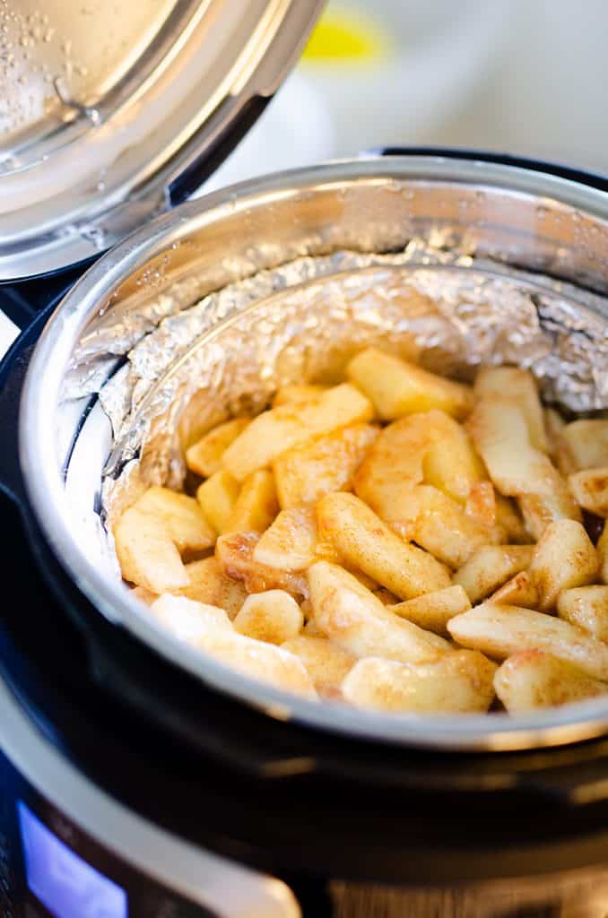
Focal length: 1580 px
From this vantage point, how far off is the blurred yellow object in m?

1.32m

